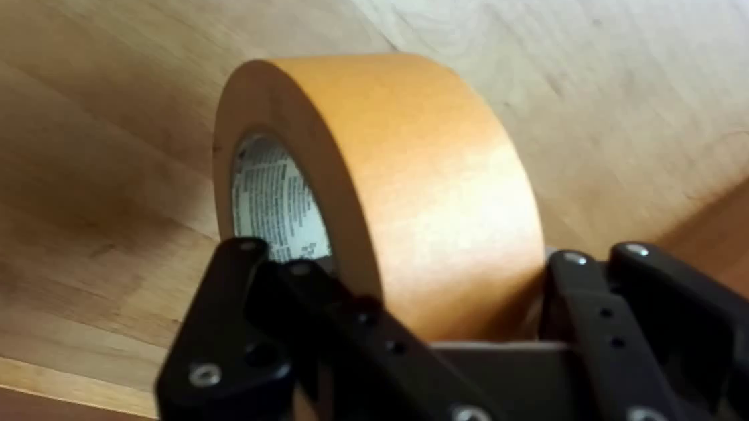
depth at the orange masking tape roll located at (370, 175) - 0.114 m.
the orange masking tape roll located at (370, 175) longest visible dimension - 0.118 m.
